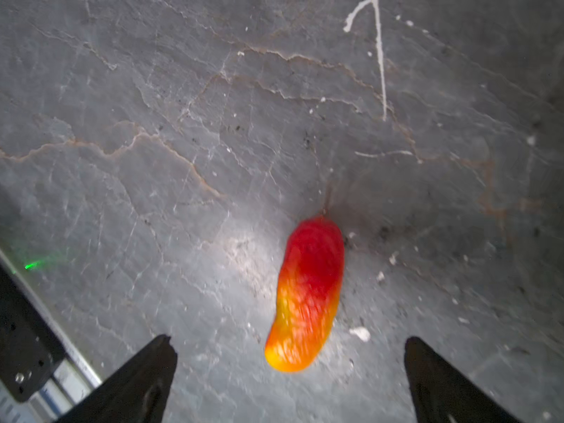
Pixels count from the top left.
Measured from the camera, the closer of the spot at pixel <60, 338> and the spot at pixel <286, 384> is the spot at pixel <286, 384>.
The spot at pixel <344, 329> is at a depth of 6.1 inches.
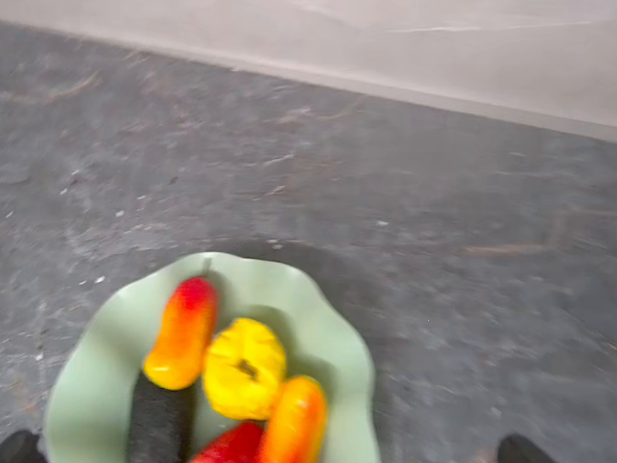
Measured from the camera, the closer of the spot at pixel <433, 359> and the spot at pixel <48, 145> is the spot at pixel <433, 359>.
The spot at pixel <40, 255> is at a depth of 17.5 inches.
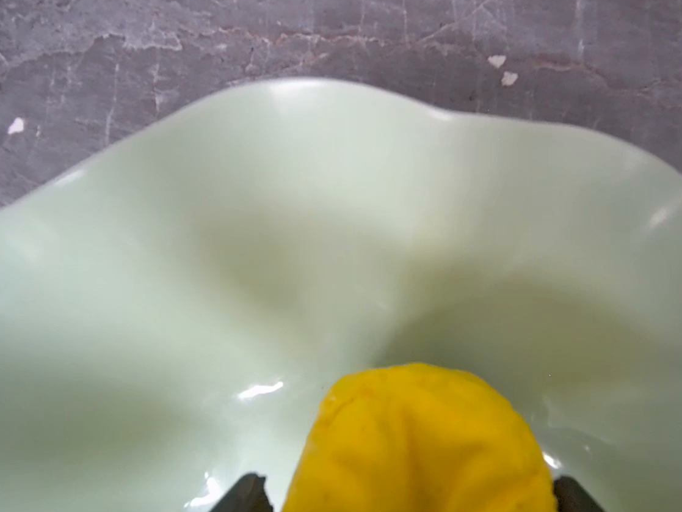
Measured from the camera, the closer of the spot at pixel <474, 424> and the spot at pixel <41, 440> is the spot at pixel <474, 424>.
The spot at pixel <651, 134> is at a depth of 5.0 inches.
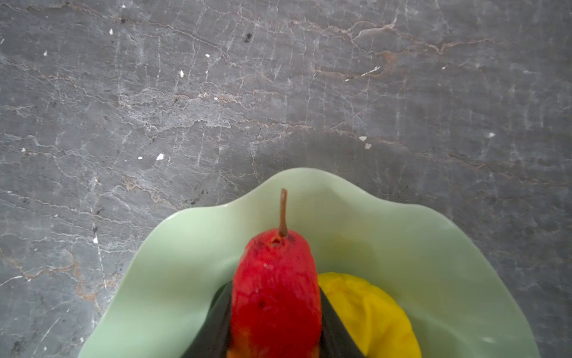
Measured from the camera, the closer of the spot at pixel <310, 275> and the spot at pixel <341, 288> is the spot at pixel <310, 275>.
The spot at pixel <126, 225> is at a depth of 6.2 inches.
